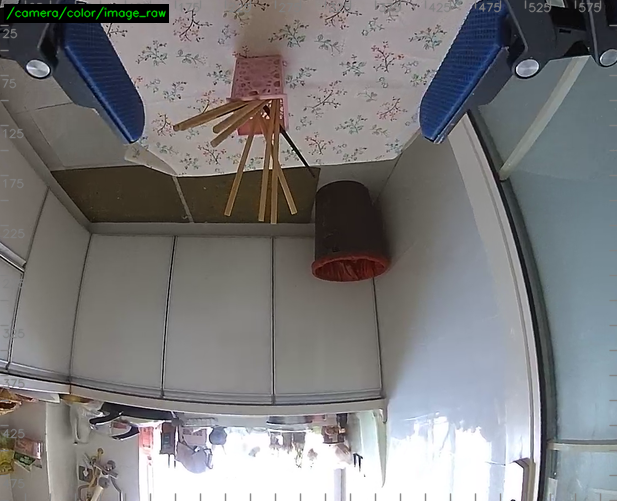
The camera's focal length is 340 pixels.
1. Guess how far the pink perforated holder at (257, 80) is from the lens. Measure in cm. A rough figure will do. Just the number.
41
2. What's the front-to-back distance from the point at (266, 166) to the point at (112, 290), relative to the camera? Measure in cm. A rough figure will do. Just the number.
74
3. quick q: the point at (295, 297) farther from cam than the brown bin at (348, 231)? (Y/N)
Y
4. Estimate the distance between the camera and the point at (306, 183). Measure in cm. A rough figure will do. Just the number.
118
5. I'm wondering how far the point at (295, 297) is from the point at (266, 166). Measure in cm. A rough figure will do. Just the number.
88
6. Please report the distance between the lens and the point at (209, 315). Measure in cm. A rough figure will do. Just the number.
121
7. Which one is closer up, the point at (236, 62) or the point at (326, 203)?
point at (236, 62)
